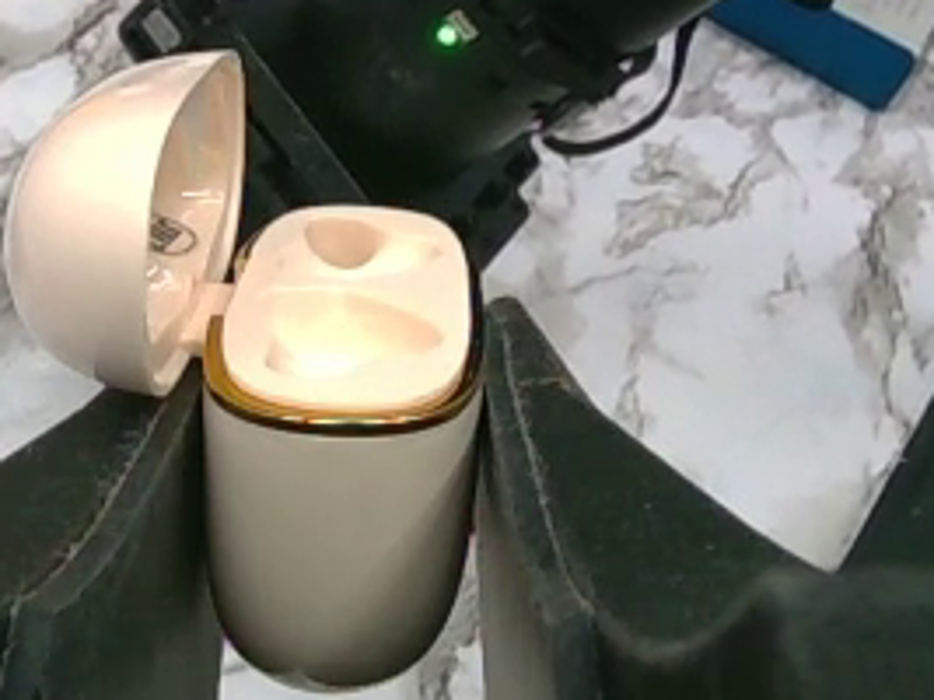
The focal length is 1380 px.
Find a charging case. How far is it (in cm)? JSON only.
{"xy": [341, 344], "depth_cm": 10.9}
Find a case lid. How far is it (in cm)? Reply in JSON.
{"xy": [120, 215], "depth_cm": 10.0}
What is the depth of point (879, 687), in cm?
3.2
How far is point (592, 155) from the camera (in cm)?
50.4
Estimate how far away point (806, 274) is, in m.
0.492
